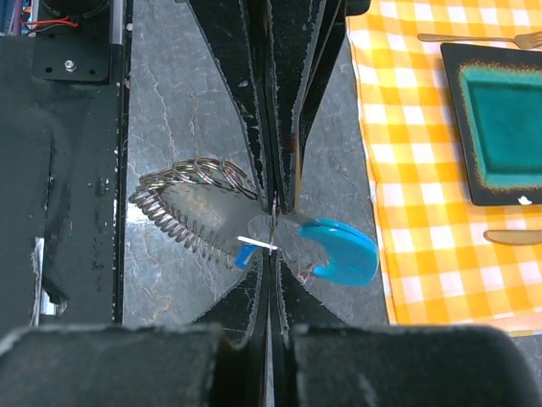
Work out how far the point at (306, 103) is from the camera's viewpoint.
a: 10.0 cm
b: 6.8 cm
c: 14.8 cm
c
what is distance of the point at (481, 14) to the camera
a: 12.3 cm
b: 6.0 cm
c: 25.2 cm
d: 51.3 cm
d
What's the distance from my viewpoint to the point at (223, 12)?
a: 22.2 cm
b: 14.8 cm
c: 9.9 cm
c
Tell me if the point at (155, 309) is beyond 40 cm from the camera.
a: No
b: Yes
a
